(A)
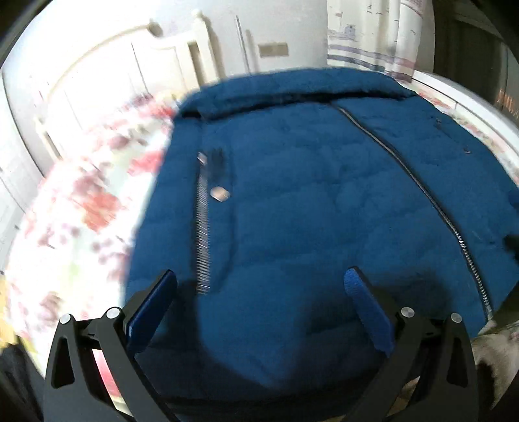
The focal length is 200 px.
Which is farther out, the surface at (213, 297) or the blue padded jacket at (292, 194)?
the blue padded jacket at (292, 194)

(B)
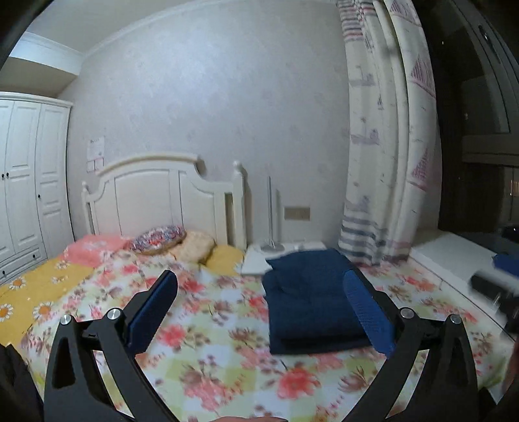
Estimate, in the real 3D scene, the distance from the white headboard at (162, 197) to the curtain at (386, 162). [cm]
141.9 cm

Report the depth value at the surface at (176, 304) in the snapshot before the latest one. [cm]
11.2 cm

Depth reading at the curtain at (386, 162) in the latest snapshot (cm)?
77.5 cm

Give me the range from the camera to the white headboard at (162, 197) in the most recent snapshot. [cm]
132.8 cm

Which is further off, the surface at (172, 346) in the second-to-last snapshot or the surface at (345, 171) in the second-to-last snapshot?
the surface at (345, 171) in the second-to-last snapshot

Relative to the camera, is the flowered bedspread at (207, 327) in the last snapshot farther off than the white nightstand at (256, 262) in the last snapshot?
no

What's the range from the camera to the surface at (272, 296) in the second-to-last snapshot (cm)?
10.9 cm

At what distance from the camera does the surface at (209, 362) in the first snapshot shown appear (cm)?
8.7 cm

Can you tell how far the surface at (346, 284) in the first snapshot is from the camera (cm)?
10.1 cm

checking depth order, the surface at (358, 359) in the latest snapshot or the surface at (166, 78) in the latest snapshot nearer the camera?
the surface at (358, 359) in the latest snapshot

